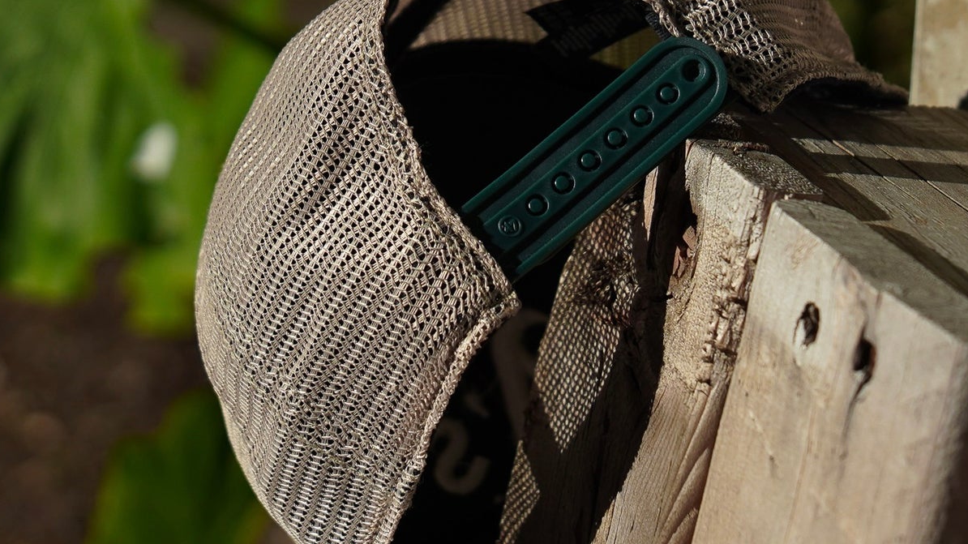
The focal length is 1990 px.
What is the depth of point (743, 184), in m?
0.503
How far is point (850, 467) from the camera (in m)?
0.469
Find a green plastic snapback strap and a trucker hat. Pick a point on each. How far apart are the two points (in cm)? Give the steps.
Green plastic snapback strap: at (597, 152), depth ~ 50.0 cm
Trucker hat: at (421, 242), depth ~ 50.3 cm
Gap in the image plane ~ 5.0 cm
Depth gap = 50.3 - 50.0 = 0.3 cm
Distance = sqrt(gap in the image plane**2 + depth gap**2) = sqrt(5.0**2 + 0.3**2) = 5.0 cm
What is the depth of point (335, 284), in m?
0.520
